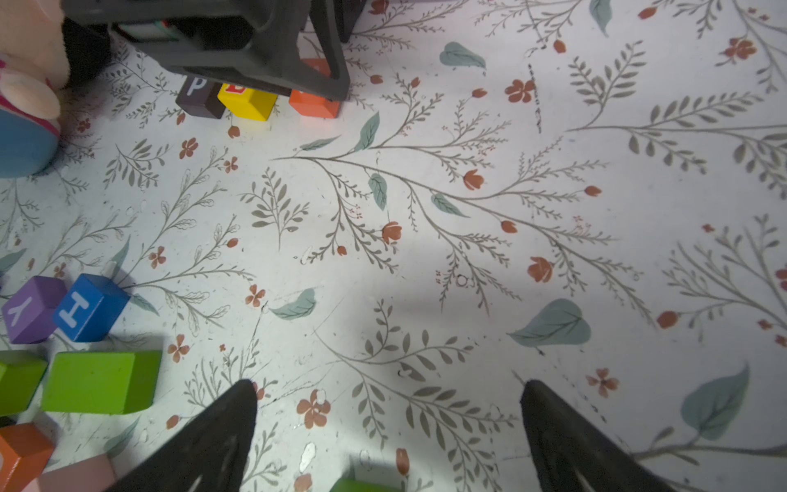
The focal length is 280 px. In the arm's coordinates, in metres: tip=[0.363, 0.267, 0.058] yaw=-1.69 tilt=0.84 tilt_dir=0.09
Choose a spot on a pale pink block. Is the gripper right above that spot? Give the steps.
Pale pink block: at (88, 475)
Spot straight below the gripper: (410, 385)
Error right in the picture ≈ -0.167 m
Error up in the picture ≈ -0.043 m
Picture right, in the arm's axes = (cos(yaw), sin(yaw)) = (cos(-1.69), sin(-1.69)) = (-0.119, -0.993)
Picture up, in the arm's axes = (-sin(yaw), cos(yaw)) = (0.993, -0.119)
Move = error right × picture right + error up × picture up = -0.167 × (-0.119, -0.993) + (-0.043) × (0.993, -0.119) = (-0.023, 0.171) m
New position = tip + move = (0.363, 0.267) + (-0.023, 0.171) = (0.340, 0.438) m
Distance to move = √((-0.023)² + 0.171²) = 0.173 m
Lined up (within 0.02 m)? 0.173 ≥ 0.02, so no
